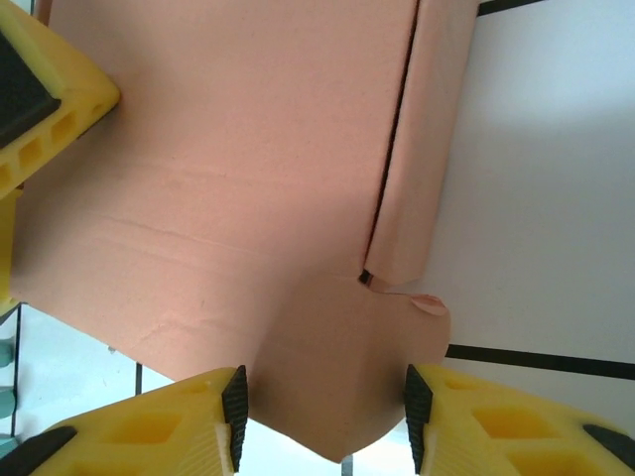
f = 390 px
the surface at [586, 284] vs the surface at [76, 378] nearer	surface at [586, 284]
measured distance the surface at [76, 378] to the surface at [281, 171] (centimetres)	16.8
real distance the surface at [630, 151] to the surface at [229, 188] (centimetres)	10.2
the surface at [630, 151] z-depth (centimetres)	9.7
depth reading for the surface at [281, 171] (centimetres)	9.7
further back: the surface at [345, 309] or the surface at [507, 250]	surface at [507, 250]
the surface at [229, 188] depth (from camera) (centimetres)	10.4
